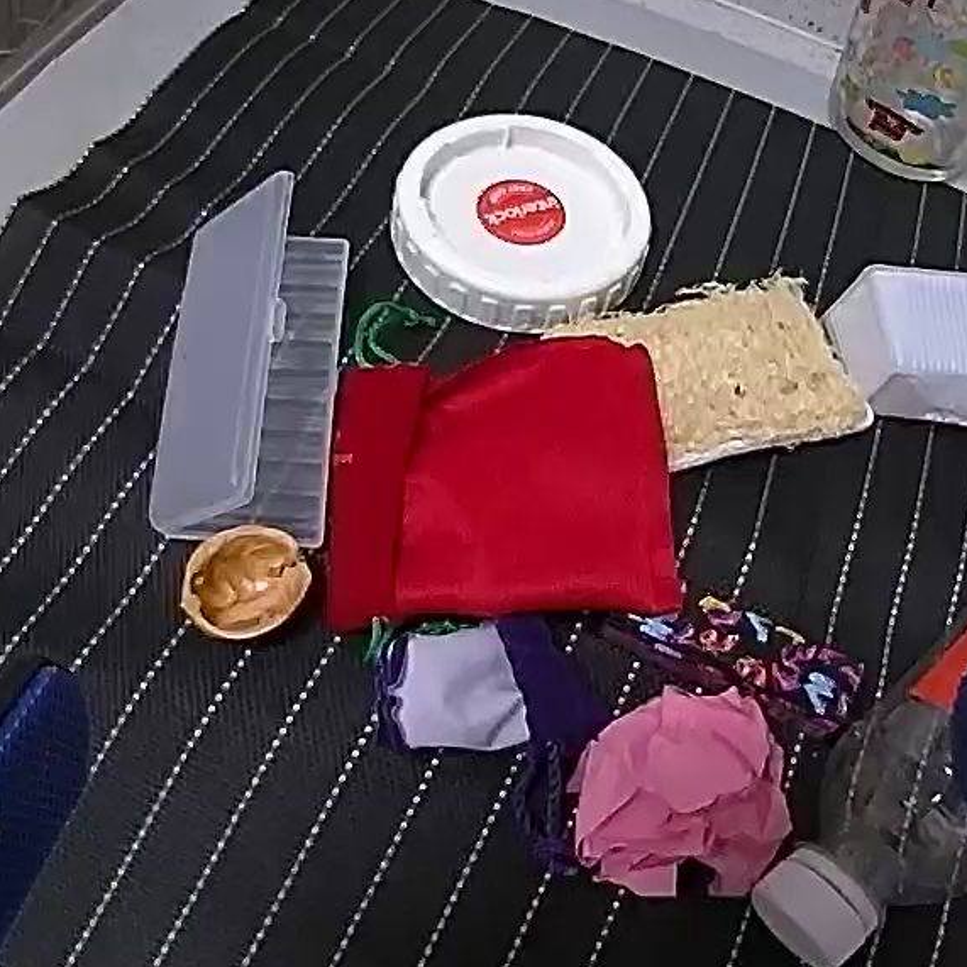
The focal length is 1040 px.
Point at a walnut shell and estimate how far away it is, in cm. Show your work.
Pixel: (244, 576)
Endpoints: (180, 604), (309, 561)
Size in pixels = sqrt((309 - 180)**2 + (604 - 561)**2) = 136 px
Actual size ~ 3.9 cm
Distance = focal length * actual size / size in pixels = 1040 * 3.9 / 136 = 29.8 cm
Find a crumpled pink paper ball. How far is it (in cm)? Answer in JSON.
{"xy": [681, 791], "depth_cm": 23.8}
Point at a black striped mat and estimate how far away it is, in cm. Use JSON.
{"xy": [209, 861], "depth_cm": 24.6}
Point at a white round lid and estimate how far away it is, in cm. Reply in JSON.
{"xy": [520, 227], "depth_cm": 38.0}
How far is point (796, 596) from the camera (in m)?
0.317
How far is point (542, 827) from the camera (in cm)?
26.1
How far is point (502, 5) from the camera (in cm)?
47.8
